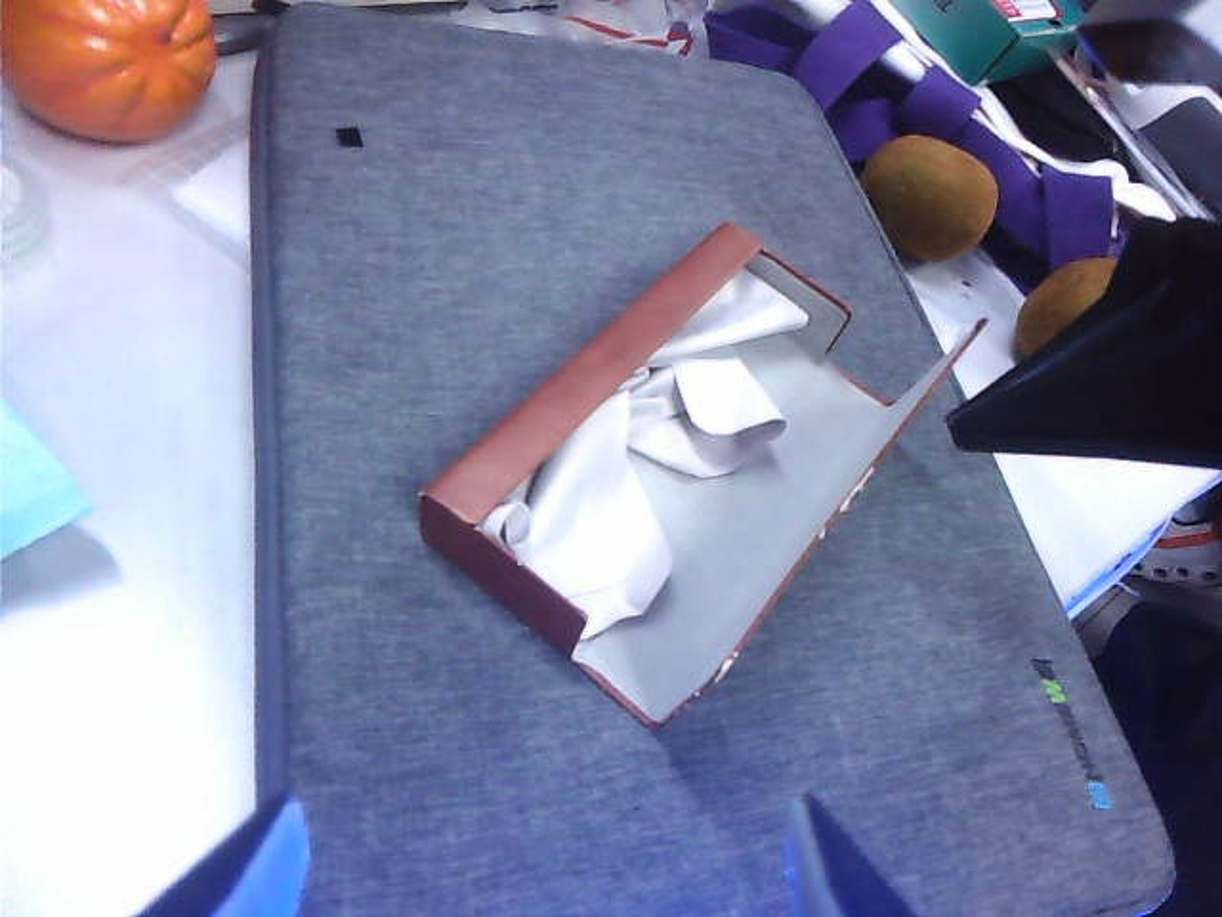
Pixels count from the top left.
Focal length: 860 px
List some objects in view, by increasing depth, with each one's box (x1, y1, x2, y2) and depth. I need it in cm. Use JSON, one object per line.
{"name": "light blue object", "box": [0, 401, 90, 558], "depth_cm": 23.2}
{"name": "white cloth", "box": [481, 269, 808, 640], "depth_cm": 26.8}
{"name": "brown cardboard box", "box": [420, 224, 980, 726], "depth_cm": 28.9}
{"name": "orange pumpkin", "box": [0, 0, 216, 141], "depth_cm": 30.5}
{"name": "gray fabric mat", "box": [252, 6, 1170, 917], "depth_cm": 33.3}
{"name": "brown kiwi fruit", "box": [861, 136, 999, 262], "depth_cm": 43.2}
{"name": "purple strap", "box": [705, 0, 1113, 267], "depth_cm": 46.0}

